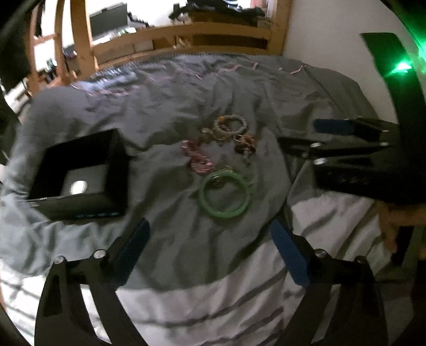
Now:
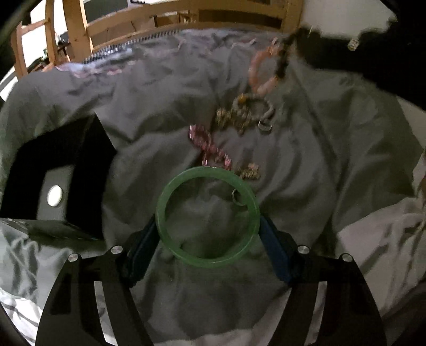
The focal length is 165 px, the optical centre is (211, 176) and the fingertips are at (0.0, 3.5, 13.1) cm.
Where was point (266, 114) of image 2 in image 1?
[241, 129]
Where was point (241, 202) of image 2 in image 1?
[220, 190]
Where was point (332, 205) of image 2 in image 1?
[287, 190]
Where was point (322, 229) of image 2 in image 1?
[280, 206]
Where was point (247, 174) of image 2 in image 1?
[224, 172]
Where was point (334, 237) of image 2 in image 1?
[290, 211]
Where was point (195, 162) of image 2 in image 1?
[187, 164]
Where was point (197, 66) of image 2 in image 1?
[188, 94]
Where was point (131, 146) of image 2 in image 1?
[144, 153]
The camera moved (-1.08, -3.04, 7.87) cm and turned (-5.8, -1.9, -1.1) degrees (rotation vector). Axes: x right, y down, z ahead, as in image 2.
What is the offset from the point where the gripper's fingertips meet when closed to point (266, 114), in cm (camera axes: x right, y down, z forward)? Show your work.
Same point in image 1: (241, 129)
Lens distortion: too large to triangulate
Estimated depth: about 22.1 cm
Right of the camera: about 8.2 cm
Down from the camera: about -9.2 cm
Offset = (right, down, depth) - fingertips = (8.2, -9.2, 22.1) - (0.0, 3.5, 13.1) = (8.2, -12.7, 9.0) cm
Between the fingers? no
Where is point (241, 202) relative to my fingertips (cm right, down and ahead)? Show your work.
Same point in image 1: (220, 190)
Lens distortion: small
Without the rotation = (220, 190) rotated by (5.8, 1.9, 1.1) degrees = (225, 173)
Shift in y = 173 - 202 = -29 px
Pixels from centre = 173 - 176 = -3 px
Depth = (focal length * move down - pixels from centre * move ahead) / shift = (165 * (-3.04) - (-3) * 7.87) / (-29) = (-501.6 - (-23.61)) / (-29) = -477.99 / (-29) = 16.5 cm
Right of the camera = (x - centre x) * depth / focal length = (241 - 211) * 16.5 / 165 = 3.0 cm
Down from the camera = (y - centre y) * depth / focal length = (202 - 176) * 16.5 / 165 = 2.6 cm
Offset = (right, down, depth) - fingertips = (3.0, 2.6, 16.5) - (0.0, 3.5, 13.1) = (3.0, -0.9, 3.4) cm
Between the fingers? no
